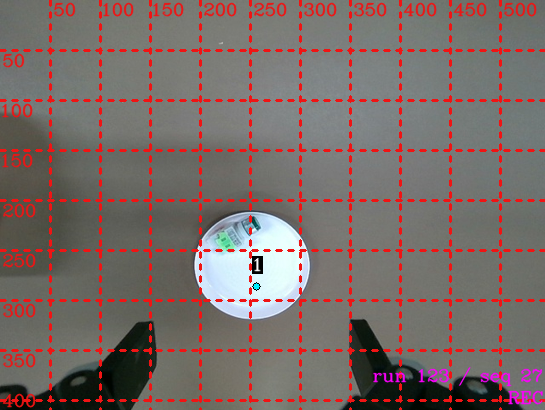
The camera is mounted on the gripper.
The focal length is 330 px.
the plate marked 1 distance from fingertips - 0.395 meters
